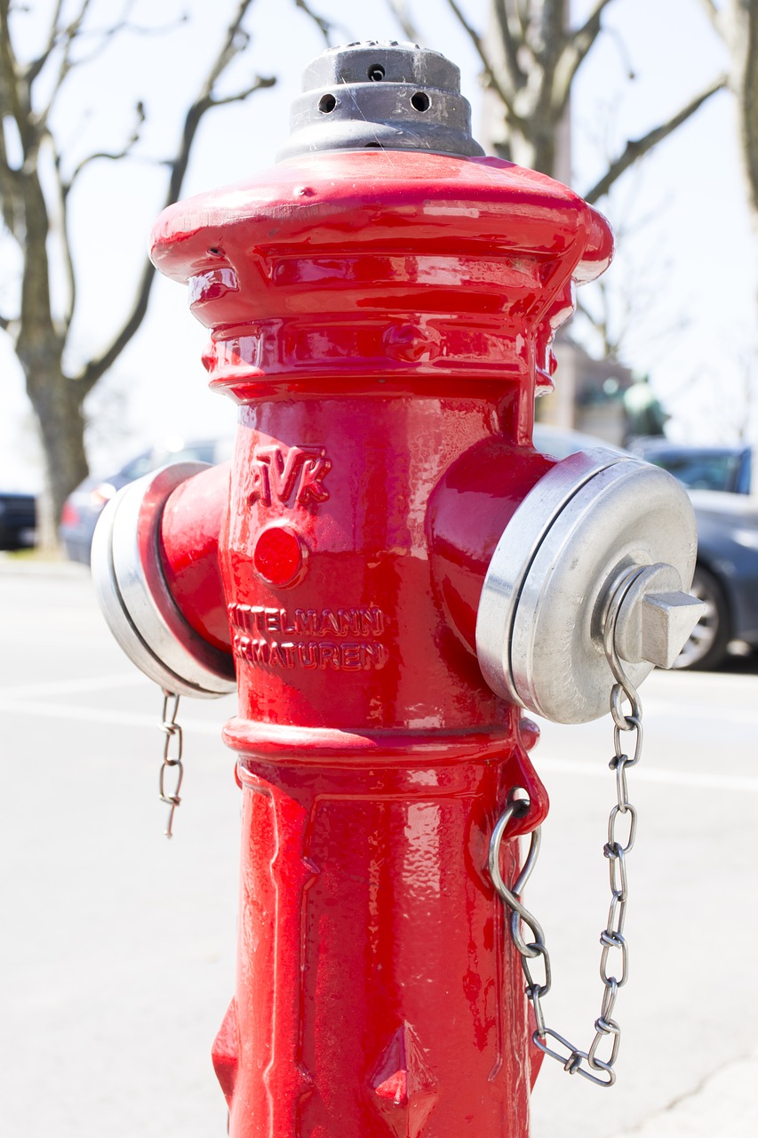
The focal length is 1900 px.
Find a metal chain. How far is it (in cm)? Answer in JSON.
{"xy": [618, 891], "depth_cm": 91.4}
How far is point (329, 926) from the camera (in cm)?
89.2
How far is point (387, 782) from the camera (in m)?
0.89
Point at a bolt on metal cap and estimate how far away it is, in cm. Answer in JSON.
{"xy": [380, 101], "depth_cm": 92.6}
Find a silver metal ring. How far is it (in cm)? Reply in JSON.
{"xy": [149, 592], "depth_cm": 99.3}
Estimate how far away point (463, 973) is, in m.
0.89
